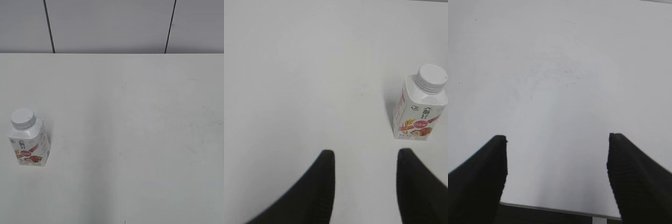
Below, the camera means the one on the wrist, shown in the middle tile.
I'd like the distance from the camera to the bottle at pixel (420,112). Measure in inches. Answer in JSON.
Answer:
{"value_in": 14.1}
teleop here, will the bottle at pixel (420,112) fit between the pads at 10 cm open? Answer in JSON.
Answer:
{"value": true}
